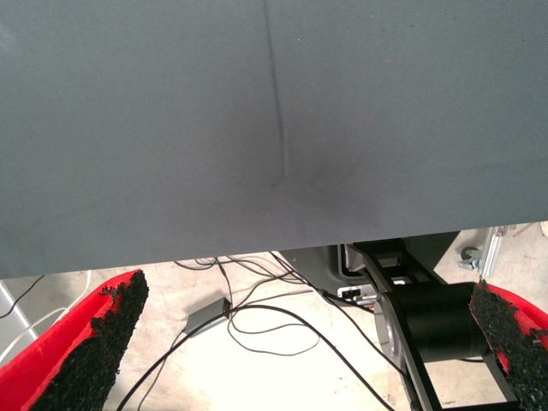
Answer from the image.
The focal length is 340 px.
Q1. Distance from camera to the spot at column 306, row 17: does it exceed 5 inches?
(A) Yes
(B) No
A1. A

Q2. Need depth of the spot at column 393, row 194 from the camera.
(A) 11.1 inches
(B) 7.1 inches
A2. A

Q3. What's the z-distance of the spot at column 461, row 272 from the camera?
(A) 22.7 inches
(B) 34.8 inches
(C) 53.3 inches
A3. C

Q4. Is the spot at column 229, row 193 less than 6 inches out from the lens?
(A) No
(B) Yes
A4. A

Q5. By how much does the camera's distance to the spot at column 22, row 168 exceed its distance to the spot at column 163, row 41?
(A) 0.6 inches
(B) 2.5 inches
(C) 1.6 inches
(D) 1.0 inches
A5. C

